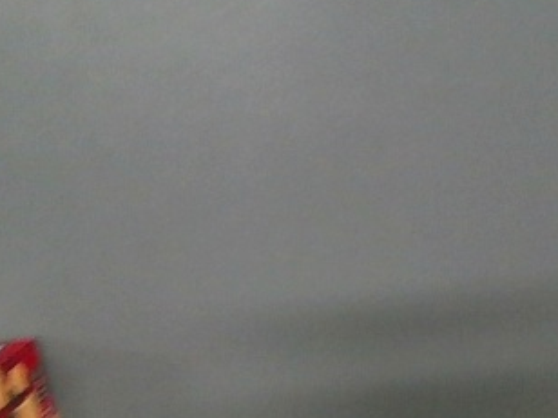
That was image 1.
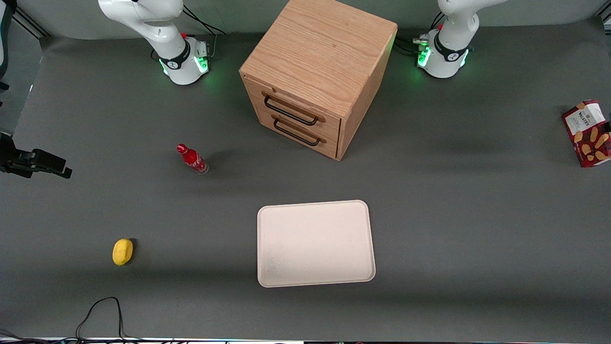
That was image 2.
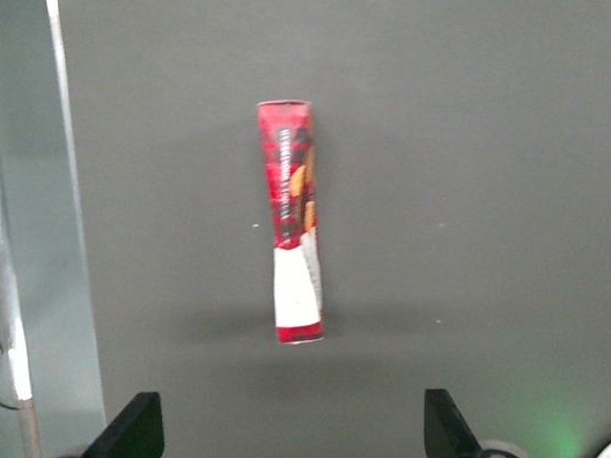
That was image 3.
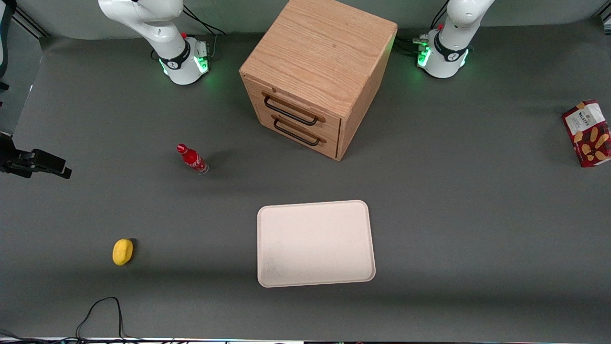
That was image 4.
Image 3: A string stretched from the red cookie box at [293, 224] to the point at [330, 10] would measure 0.23 m.
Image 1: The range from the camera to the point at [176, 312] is 0.56 m.
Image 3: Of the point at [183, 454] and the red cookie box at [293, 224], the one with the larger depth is the point at [183, 454].
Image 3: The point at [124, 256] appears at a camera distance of 0.49 m.
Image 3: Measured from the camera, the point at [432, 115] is 0.47 m away.
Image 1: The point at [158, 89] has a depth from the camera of 0.54 m.
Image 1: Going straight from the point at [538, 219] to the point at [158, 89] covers 0.30 m.
